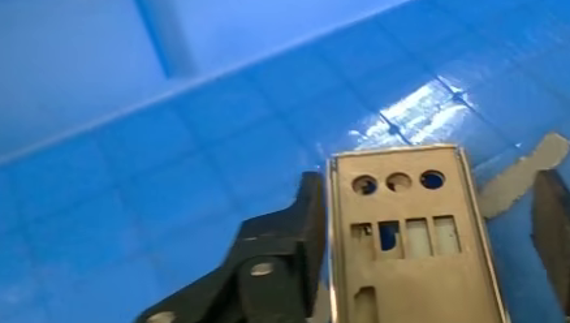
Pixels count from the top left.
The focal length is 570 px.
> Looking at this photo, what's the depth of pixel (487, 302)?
147mm
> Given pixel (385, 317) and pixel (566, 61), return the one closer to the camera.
Pixel (385, 317)
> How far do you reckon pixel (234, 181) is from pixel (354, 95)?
57mm
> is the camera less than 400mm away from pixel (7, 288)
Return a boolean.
True
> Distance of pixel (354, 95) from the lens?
217mm
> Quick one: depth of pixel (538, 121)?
195mm
